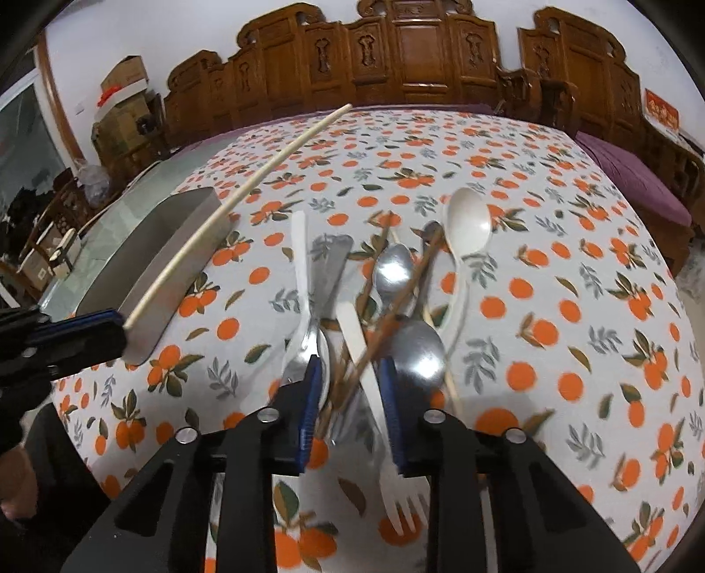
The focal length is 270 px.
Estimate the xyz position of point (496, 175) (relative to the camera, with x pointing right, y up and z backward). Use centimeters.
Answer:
(18.4, 15.4, -28.2)

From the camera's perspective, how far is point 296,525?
0.11m

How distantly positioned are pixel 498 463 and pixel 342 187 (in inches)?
12.11

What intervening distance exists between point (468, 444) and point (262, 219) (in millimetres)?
295

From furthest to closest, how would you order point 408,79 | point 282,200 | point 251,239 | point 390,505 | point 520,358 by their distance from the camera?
point 408,79 > point 282,200 > point 251,239 > point 520,358 > point 390,505

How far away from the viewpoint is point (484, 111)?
31.16 inches

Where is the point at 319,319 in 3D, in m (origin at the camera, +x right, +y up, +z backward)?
(-0.022, -0.015, -0.192)

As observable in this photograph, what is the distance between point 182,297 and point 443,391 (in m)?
0.24

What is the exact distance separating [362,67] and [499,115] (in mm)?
650

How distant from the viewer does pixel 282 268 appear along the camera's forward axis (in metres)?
0.23

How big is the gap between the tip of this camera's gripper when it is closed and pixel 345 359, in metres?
0.04

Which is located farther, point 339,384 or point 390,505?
point 339,384

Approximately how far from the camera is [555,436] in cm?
10.9

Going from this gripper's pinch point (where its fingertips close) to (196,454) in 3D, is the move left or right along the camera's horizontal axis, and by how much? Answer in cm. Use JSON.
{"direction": "left", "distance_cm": 4.3}

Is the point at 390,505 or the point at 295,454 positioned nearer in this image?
the point at 295,454

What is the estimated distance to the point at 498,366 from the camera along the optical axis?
146 millimetres

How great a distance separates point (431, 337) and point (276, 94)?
151.2 cm

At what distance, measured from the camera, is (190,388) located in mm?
171

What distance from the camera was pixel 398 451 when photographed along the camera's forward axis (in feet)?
0.23

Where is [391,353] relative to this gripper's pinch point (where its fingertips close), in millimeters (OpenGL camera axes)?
(23, 4, -25)

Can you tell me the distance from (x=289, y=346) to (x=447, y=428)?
123 millimetres

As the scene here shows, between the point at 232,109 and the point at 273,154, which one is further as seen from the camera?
the point at 232,109

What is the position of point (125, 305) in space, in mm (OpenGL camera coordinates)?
(-188, -7, -169)

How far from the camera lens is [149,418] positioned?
157mm

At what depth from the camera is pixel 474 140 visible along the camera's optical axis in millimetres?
362

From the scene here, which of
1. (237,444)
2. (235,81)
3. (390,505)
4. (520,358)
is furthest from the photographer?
(235,81)

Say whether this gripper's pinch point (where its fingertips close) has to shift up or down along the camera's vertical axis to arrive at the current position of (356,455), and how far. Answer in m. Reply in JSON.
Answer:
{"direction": "down", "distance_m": 0.050}
